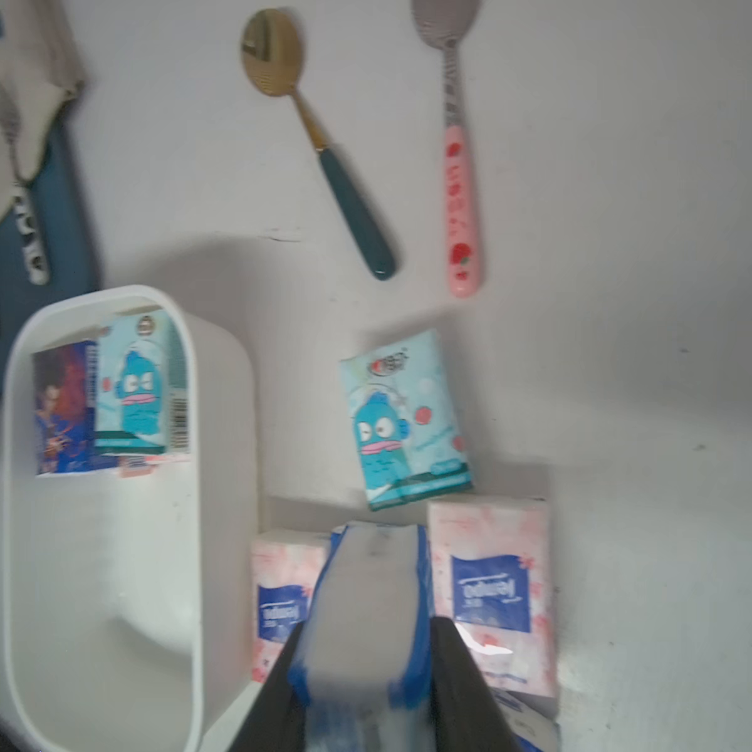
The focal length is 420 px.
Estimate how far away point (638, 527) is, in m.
0.173
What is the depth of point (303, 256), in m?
0.247
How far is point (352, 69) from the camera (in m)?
0.237
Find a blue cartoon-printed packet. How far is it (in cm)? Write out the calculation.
Position in the image: (401, 408)
Opposite edges: (352, 432), (452, 408)
Apparent span = √((452 - 352)² + (432 - 408)²) = 103 px
Real span ≈ 5.0 cm
Depth = focal length · real span / apparent span = 420 · 5.0 / 103 = 20.4 cm
